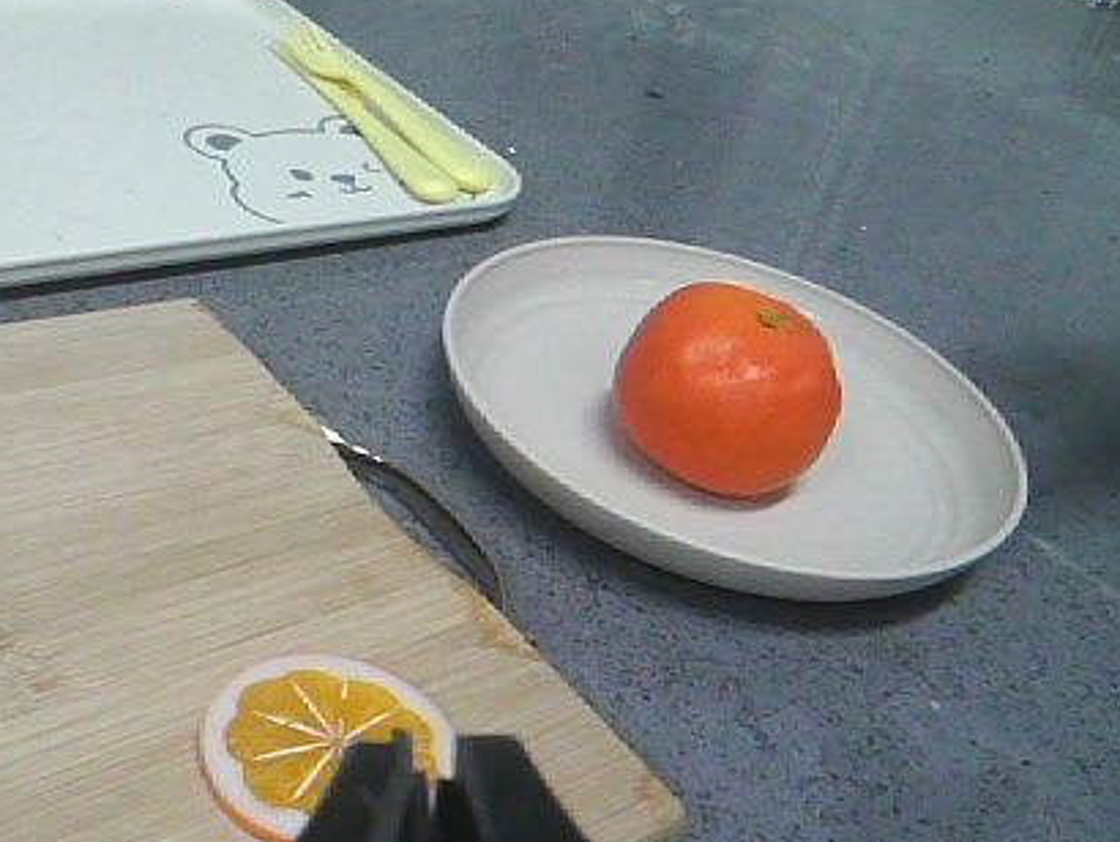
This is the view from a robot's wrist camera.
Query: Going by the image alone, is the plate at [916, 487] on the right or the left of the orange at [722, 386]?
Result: right
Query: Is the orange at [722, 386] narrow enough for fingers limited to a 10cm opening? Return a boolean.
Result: true
